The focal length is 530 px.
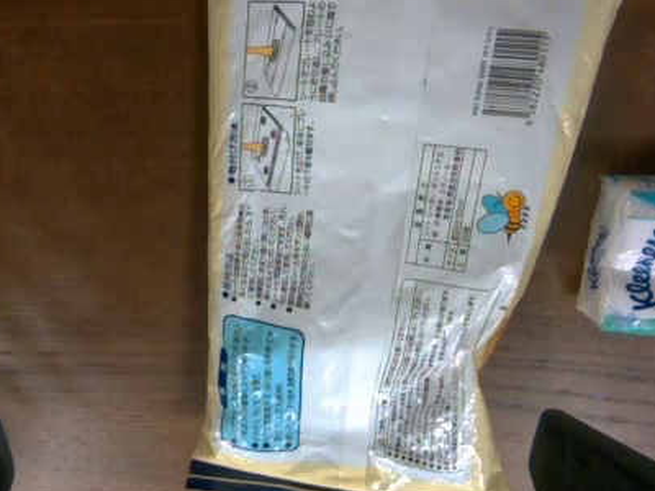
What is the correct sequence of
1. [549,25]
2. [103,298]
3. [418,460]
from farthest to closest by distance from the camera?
[103,298]
[418,460]
[549,25]

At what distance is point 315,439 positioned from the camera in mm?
216

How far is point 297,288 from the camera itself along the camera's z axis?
194mm

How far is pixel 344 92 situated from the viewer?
0.568 ft

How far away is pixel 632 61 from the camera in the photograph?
193mm

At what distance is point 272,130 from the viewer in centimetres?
18.1

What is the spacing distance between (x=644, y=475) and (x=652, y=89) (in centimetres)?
16.2

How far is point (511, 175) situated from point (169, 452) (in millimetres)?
204

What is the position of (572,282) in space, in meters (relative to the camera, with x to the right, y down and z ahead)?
(0.096, 0.015, 0.219)

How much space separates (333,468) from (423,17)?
171 millimetres

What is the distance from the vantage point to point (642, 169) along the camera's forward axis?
0.669 ft

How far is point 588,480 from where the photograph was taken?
0.268 feet

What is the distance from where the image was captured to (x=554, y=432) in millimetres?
92

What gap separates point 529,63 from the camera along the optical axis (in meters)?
0.165

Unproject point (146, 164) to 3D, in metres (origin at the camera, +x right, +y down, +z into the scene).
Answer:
(-0.074, -0.033, 0.212)

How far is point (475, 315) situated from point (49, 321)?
0.619ft

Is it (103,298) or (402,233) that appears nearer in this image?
(402,233)

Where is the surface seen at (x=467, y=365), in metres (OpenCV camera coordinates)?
(0.049, 0.043, 0.193)

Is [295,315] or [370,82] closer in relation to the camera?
[370,82]

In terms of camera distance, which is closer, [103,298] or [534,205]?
[534,205]

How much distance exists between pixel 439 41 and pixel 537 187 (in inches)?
2.15

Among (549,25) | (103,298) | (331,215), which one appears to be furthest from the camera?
(103,298)

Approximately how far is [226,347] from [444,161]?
10.6 centimetres
